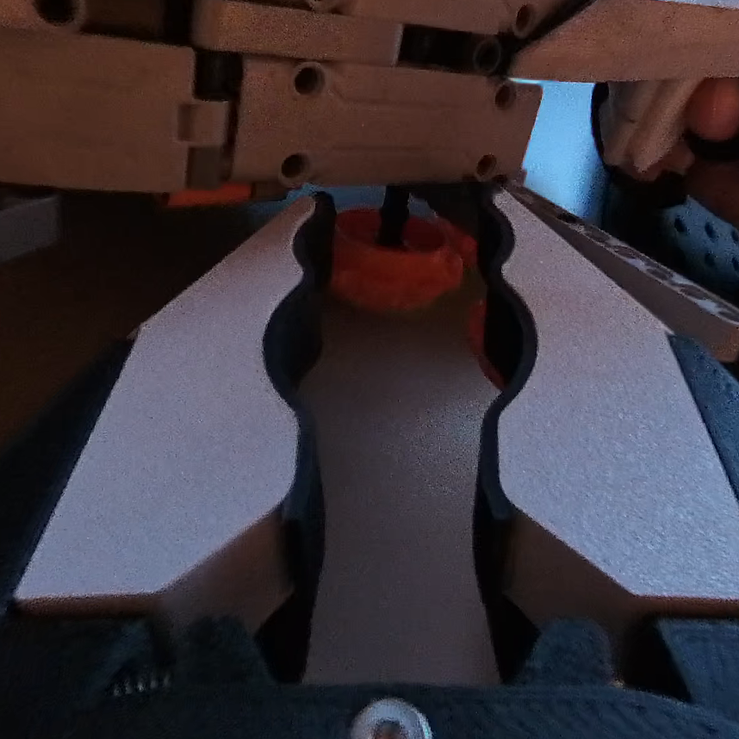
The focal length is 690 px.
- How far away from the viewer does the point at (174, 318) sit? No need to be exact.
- Looks like 10 cm.
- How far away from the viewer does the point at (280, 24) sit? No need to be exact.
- Looks like 11 cm.
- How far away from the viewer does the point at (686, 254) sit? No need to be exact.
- Looks like 28 cm.
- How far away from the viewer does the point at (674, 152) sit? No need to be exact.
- Looks like 22 cm.
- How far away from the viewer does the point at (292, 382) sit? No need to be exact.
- Looks like 11 cm.
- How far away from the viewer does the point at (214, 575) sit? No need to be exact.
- Looks like 7 cm.
